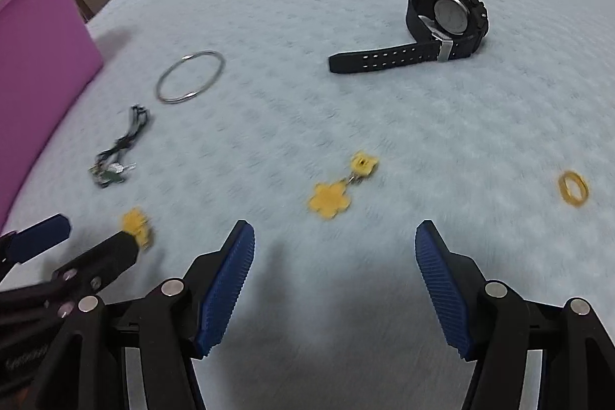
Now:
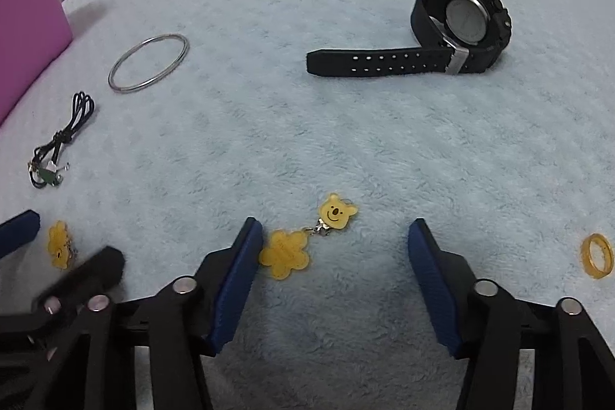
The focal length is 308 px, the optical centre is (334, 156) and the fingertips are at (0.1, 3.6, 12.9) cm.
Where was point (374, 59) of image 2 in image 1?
[380, 56]
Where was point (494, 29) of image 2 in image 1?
[473, 20]
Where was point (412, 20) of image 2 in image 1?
[407, 21]
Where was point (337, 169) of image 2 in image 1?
[361, 139]
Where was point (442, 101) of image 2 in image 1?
[436, 83]
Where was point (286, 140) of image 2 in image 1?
[321, 121]
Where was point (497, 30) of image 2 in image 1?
[475, 21]
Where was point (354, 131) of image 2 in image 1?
[371, 110]
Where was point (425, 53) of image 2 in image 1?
[419, 47]
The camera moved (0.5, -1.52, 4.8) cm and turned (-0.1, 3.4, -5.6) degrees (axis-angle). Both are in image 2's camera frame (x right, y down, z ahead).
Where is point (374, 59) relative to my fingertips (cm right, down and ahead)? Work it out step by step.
Match in image 1: (380, 56)
Lens distortion: small
Without the rotation = (380, 56) rotated by (0.1, -3.4, 5.6) degrees = (371, 60)
Disparity in x = 371 - 374 = -3 px, too small to triangulate
Estimated depth ≈ 15.9 cm
Right of the camera ≈ 2.1 cm
Down from the camera ≈ -5.3 cm
Offset = (right, down, depth) - fingertips = (2.1, -5.3, 15.9) - (0.1, 3.6, 12.9) = (2.0, -8.9, 3.0) cm
Would closing now pinch that exact spot? no
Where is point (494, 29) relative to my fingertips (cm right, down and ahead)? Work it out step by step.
Match in image 1: (473, 20)
Lens distortion: noticeable, but triangulation still works here
Without the rotation = (473, 20) rotated by (0.1, -3.4, 5.6) degrees = (464, 36)
Disparity in x = 464 - 494 = -30 px
Pixels from centre = 464 - 334 = 130 px
Depth = (focal length × move right - pixels from centre × move ahead) / disparity = (308 × 0.5 - 130 × 4.8) / (-30) = (154 - 624) / (-30) = -470 / (-30) = 15.7 cm
Right of the camera ≈ 9.7 cm
Down from the camera ≈ -7.8 cm
Offset = (right, down, depth) - fingertips = (9.7, -7.8, 15.7) - (0.1, 3.6, 12.9) = (9.6, -11.4, 2.8) cm
Would closing now pinch that exact spot? no
